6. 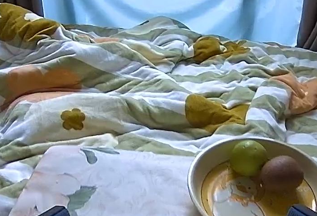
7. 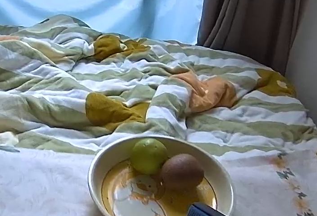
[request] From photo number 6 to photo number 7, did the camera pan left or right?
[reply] Right
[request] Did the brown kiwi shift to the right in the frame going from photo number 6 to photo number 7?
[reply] No
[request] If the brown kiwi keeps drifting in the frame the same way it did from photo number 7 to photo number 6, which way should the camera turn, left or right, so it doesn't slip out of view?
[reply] Right
